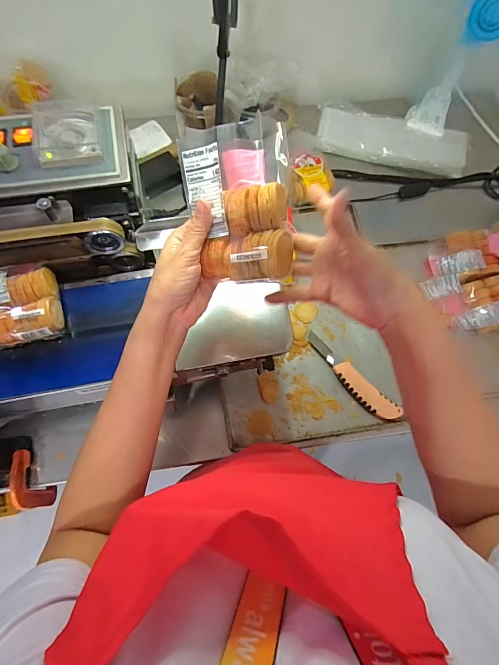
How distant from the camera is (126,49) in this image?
0.784m

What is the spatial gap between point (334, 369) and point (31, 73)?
0.754m

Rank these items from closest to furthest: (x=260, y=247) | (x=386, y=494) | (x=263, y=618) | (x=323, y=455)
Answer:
(x=263, y=618) < (x=386, y=494) < (x=260, y=247) < (x=323, y=455)

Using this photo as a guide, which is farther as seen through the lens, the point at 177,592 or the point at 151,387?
the point at 151,387

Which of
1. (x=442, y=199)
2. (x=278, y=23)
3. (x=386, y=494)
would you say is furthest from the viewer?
(x=442, y=199)

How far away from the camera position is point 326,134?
2.596ft

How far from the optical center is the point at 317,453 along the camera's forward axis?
1.363m

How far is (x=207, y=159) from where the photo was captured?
0.333 metres

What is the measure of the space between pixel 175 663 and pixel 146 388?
21.2cm

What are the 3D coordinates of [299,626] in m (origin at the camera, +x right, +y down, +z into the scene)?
(0.027, 0.159, 0.192)

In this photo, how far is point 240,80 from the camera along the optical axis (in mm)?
697

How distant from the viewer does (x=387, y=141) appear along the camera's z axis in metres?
0.777

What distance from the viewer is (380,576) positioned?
8.08 inches

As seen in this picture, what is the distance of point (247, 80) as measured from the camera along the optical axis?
0.701 metres

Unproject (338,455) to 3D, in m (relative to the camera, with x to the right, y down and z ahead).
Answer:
(0.330, 0.462, 1.354)

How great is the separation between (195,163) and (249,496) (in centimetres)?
28.7

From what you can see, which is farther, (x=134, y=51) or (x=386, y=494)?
(x=134, y=51)

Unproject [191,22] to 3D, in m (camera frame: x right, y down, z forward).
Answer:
(-0.117, -0.621, 0.751)

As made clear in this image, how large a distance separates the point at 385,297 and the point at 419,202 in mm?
718

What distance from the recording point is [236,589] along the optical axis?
0.677 ft

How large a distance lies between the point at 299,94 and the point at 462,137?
35.7 cm

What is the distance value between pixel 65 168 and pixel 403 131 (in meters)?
0.682

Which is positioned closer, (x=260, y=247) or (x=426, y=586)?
(x=426, y=586)
